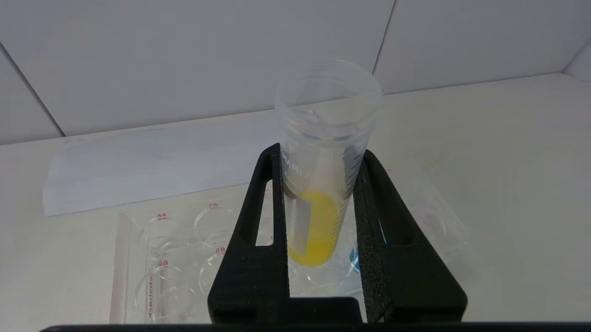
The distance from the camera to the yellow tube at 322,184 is 108 mm.
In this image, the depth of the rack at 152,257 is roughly 265 mm.
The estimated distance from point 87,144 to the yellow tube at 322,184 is 342 mm.
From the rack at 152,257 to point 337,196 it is 219 mm.
